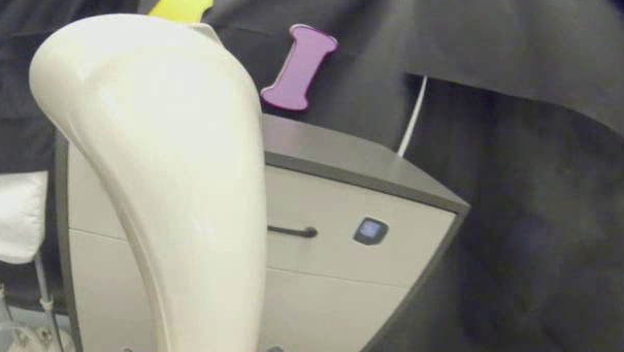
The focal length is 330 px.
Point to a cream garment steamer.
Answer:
(169, 199)

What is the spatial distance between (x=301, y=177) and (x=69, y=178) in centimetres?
28.5

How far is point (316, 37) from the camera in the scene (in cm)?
92.0

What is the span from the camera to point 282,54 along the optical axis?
0.898 metres

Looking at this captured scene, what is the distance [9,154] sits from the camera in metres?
0.330

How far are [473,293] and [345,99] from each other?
709mm

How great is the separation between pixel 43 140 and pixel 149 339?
0.414m

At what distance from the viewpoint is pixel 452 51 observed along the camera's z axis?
2.432ft

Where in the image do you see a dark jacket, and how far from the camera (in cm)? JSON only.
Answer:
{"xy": [14, 24], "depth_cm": 28.5}

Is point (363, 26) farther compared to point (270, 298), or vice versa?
point (363, 26)

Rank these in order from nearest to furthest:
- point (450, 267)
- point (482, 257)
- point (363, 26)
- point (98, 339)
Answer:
point (98, 339), point (482, 257), point (450, 267), point (363, 26)

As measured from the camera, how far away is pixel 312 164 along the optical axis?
15.51 inches

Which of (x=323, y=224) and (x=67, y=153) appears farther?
(x=323, y=224)

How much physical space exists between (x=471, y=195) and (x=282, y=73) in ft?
2.062

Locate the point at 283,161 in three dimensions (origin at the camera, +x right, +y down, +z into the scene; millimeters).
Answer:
(-33, -19, 385)

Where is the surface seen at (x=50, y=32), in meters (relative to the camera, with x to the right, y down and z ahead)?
(-0.336, -0.261, 0.320)

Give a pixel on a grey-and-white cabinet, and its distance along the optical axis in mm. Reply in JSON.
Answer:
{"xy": [345, 241], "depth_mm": 441}

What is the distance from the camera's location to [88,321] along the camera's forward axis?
1.342ft

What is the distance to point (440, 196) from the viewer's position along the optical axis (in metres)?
0.447

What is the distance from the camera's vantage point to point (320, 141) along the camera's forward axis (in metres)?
0.554
